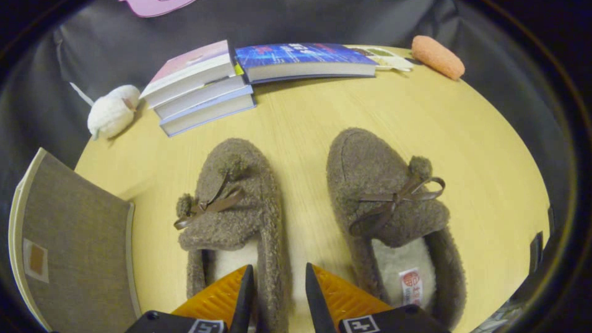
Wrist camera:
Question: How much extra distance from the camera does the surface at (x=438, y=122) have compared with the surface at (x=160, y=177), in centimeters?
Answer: 4.8 cm.

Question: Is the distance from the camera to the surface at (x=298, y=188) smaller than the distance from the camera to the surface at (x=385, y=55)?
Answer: Yes.

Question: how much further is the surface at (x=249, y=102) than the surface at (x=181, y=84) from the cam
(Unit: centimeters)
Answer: 6.4 cm.

